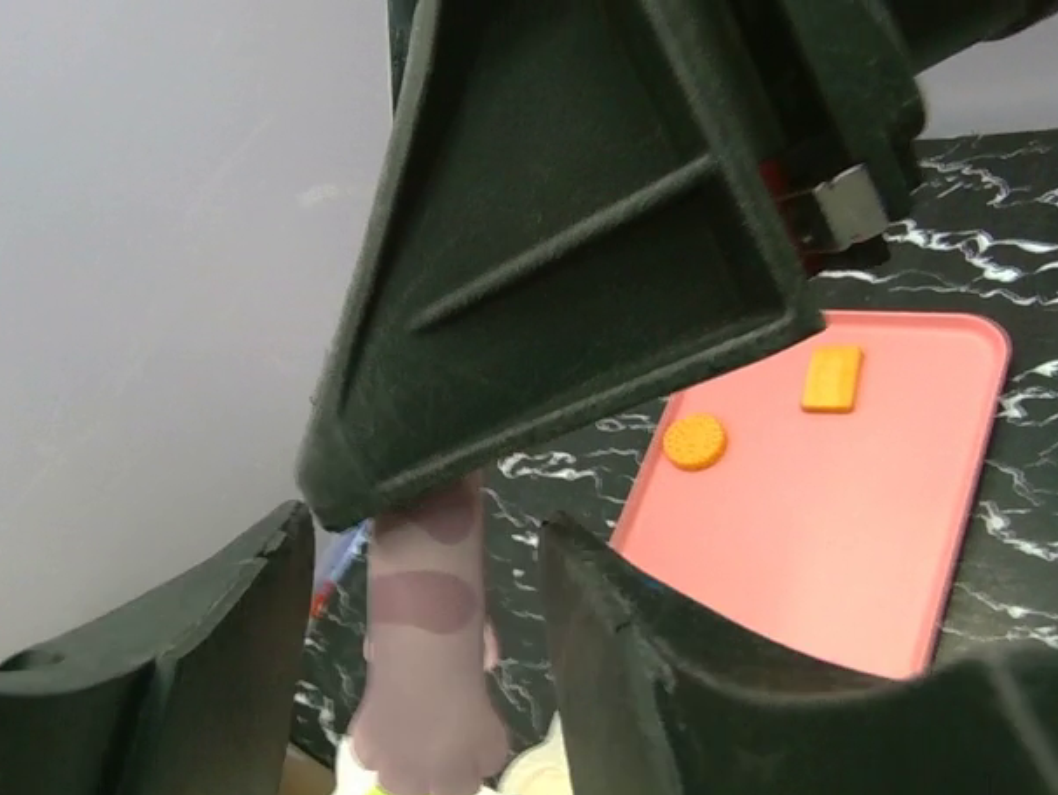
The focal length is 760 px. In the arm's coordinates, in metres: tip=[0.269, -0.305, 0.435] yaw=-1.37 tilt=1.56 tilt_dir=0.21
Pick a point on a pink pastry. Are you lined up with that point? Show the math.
Pink pastry: pixel (425, 605)
Going straight down, the gripper lands: below the picture
Gap right in the picture ≈ 0.005 m
Gap up in the picture ≈ -0.024 m, after correcting for the viewing angle (in raw pixels, the point is above the landing spot)
Picture right, in the arm's axes = (cos(yaw), sin(yaw)) = (cos(-1.37), sin(-1.37)) = (0.199, -0.980)
Picture up, in the arm's axes = (-sin(yaw), cos(yaw)) = (0.980, 0.199)
Move = gap right · picture right + gap up · picture up = 0.005 · (0.199, -0.980) + (-0.024) · (0.980, 0.199) = (-0.023, -0.010) m
Goal = tip + move = (0.269, -0.305) + (-0.023, -0.010) = (0.246, -0.315) m
Distance to move = √((-0.023)² + (-0.010)²) = 0.025 m
Lined up (within 0.02 m)? 0.025 ≥ 0.02, so no
